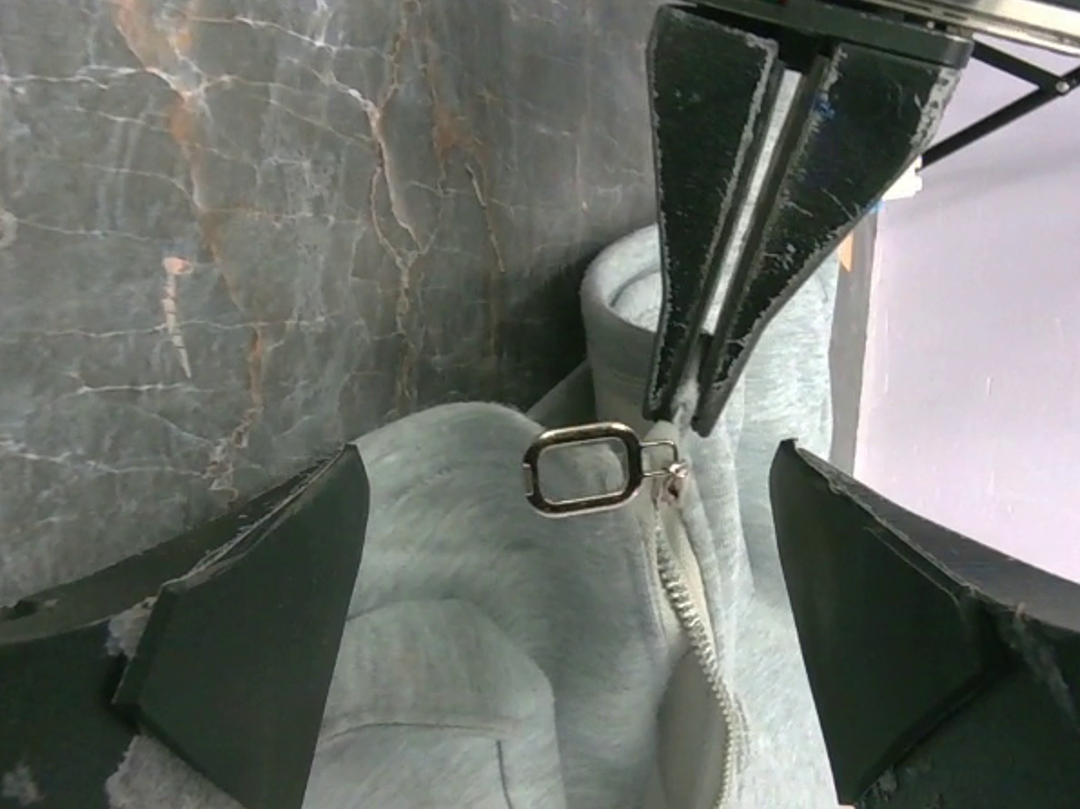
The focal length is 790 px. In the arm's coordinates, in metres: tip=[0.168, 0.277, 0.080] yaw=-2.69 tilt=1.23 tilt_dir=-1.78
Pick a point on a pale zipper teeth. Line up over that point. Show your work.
Pale zipper teeth: pixel (679, 595)
Where the gripper would land: (541, 462)
Offset right in the image ≈ 0.033 m
Offset up in the image ≈ -0.033 m
Image right, in the arm's axes = (cos(yaw), sin(yaw)) = (cos(-2.69), sin(-2.69)) = (-0.900, -0.436)
Image up, in the arm's axes = (-sin(yaw), cos(yaw)) = (0.436, -0.900)
Move = offset right * image right + offset up * image up = 0.033 * (-0.900, -0.436) + (-0.033) * (0.436, -0.900) = (-0.044, 0.015) m
Target = tip + move = (0.168, 0.277) + (-0.044, 0.015) = (0.124, 0.292) m
Length of the move = sqrt((-0.044)^2 + 0.015^2) = 0.046 m
Lined up already (within 0.02 m)? 0.046 >= 0.02, so no
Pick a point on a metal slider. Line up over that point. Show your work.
Metal slider: pixel (621, 428)
Where the gripper would land: (541, 462)
Offset right in the image ≈ 0.013 m
Offset up in the image ≈ 0.006 m
Image right, in the arm's axes = (cos(yaw), sin(yaw)) = (cos(-2.69), sin(-2.69)) = (-0.900, -0.436)
Image up, in the arm's axes = (-sin(yaw), cos(yaw)) = (0.436, -0.900)
Move = offset right * image right + offset up * image up = 0.013 * (-0.900, -0.436) + 0.006 * (0.436, -0.900) = (-0.009, -0.011) m
Target = tip + move = (0.168, 0.277) + (-0.009, -0.011) = (0.159, 0.266) m
Length of the move = sqrt((-0.009)^2 + (-0.011)^2) = 0.014 m
Lined up already (within 0.02 m)? 0.014 < 0.02, so yes
